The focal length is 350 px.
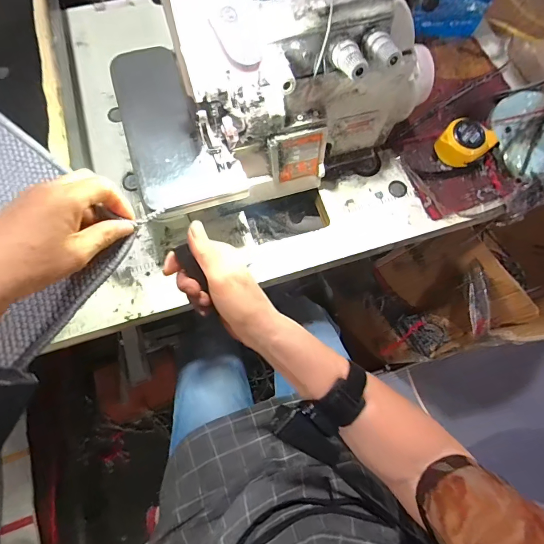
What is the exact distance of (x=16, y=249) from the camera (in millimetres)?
234

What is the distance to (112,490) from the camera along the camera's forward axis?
40.50 inches

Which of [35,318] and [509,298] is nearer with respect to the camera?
[35,318]

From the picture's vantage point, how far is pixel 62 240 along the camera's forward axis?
0.829 feet

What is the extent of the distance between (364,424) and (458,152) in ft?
1.233

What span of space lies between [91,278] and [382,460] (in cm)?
31.9

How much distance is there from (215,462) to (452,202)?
491 mm

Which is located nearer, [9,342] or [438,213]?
[9,342]

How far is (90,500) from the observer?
39.52 inches

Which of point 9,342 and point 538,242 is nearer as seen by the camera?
point 9,342

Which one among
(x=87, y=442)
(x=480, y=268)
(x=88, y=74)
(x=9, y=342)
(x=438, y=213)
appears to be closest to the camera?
(x=9, y=342)

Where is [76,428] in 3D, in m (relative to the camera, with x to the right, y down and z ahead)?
(-0.578, 0.463, 1.034)

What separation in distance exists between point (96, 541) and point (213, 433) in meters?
0.809

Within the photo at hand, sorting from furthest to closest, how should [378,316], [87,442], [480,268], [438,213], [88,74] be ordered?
1. [87,442]
2. [378,316]
3. [480,268]
4. [88,74]
5. [438,213]

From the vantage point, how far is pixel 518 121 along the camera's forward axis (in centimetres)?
49.3

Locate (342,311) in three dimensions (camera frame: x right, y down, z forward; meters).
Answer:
(0.184, 0.103, 0.912)

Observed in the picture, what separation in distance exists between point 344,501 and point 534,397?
815 mm

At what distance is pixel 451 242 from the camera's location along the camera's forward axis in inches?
23.38

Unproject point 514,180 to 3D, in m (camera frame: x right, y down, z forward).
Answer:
(0.340, -0.128, 0.491)

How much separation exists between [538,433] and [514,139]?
84.3 cm

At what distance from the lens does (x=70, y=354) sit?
1.040 meters

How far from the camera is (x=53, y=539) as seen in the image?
2.211 feet

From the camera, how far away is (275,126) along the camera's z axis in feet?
1.209
